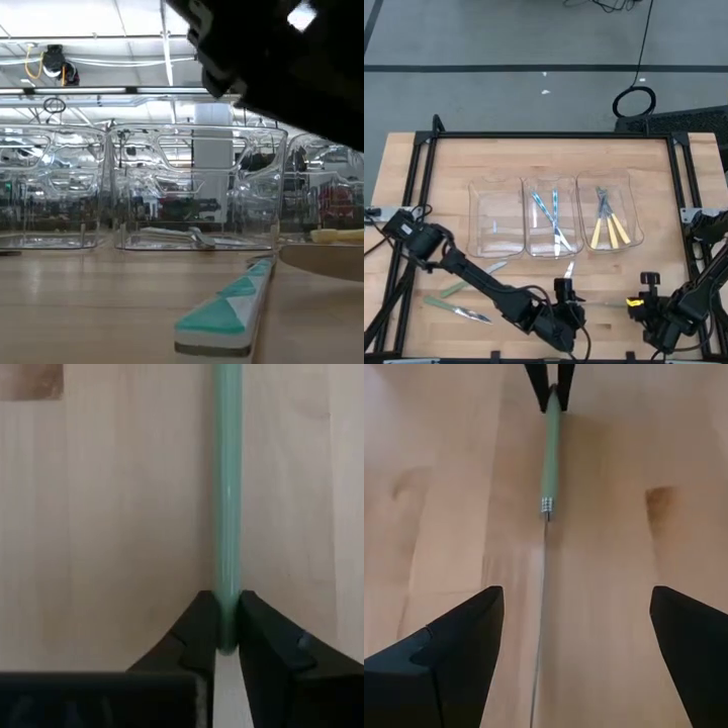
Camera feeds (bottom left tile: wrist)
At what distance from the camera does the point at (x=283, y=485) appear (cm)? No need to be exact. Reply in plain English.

The camera is separated from the point at (x=283, y=485) by 12 cm.

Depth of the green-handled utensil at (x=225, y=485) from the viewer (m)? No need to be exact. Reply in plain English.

In camera coordinates, the green-handled utensil at (x=225, y=485) has a depth of 0.11 m.

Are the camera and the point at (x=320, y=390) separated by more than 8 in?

no

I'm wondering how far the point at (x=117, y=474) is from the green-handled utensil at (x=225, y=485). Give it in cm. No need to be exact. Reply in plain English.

A string stretched from the green-handled utensil at (x=225, y=485) to the point at (x=117, y=474) would measure 4 cm.

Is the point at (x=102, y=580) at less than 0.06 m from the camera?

no

